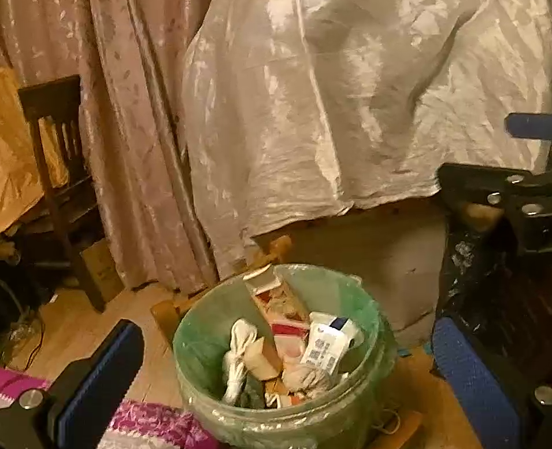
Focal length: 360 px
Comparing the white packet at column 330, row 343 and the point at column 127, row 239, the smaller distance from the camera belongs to the white packet at column 330, row 343.
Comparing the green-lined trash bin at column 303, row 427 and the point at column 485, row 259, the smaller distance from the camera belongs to the green-lined trash bin at column 303, row 427.
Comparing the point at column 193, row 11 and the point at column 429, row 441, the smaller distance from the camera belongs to the point at column 429, row 441.
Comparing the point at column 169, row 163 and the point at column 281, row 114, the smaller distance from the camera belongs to the point at column 281, row 114.
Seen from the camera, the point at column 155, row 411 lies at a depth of 35.7 centimeters.
